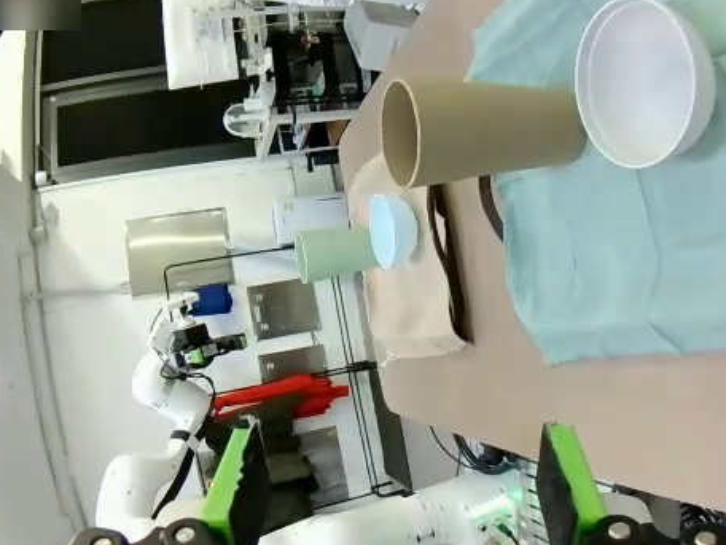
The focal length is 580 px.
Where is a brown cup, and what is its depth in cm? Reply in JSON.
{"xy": [448, 131], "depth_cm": 41.0}
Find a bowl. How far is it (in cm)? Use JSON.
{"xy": [644, 67], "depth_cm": 37.2}
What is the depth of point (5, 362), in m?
3.00
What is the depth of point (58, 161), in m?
3.64
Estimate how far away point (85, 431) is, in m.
3.74
